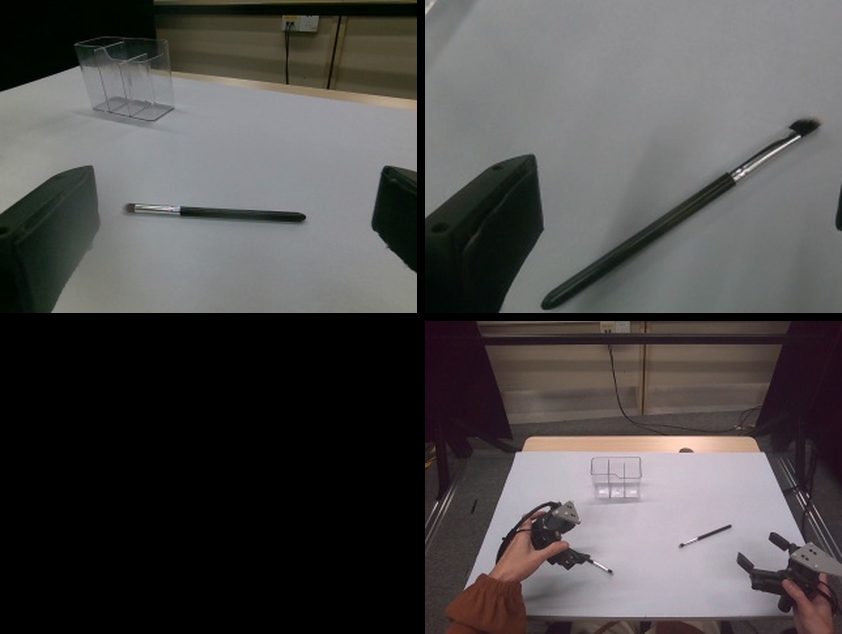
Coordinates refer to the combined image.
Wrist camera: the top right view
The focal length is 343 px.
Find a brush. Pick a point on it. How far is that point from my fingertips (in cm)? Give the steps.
Where the fingertips would meet: pixel (686, 166), depth ≈ 11.2 cm
Brush: pixel (683, 210), depth ≈ 16.1 cm
Forward = object depth - fingertip depth = 16.1 - 11.2 = 4.9 cm
Right of the fingertips ≈ 0.3 cm
Down from the fingertips ≈ 2.4 cm
Total distance = √(forward² + right² + down²) = √(4.9² + 0.3² + 2.4²) = 5.5 cm
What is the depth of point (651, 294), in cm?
15.3
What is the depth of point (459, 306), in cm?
6.1
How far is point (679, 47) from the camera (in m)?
0.185
